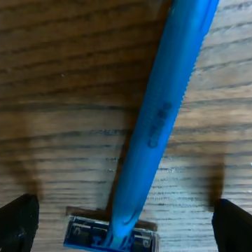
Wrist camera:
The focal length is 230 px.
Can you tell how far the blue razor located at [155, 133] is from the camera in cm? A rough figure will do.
The camera is 7cm from the blue razor located at [155, 133].

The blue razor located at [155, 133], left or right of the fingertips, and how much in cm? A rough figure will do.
1cm right, roughly.

